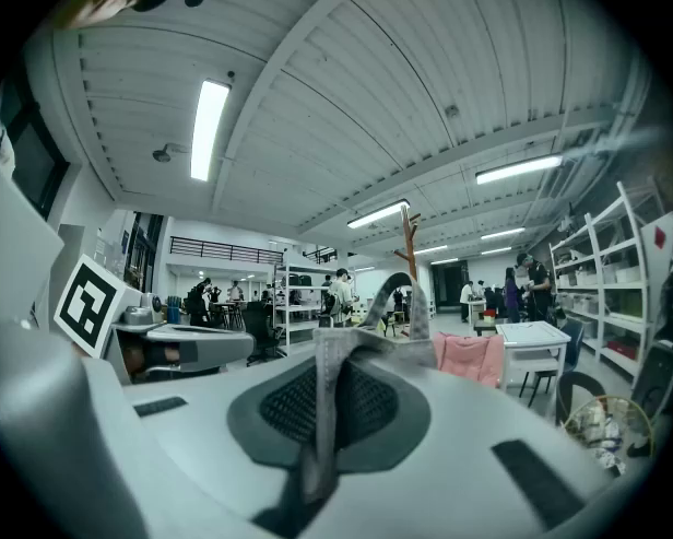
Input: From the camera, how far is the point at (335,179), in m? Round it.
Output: 2.20 m
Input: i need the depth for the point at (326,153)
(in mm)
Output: 1706 mm
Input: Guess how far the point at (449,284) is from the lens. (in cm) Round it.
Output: 566 cm
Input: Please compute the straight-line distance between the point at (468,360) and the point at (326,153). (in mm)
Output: 2492 mm
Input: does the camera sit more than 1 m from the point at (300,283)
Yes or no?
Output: yes
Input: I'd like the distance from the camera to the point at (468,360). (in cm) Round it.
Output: 100 cm
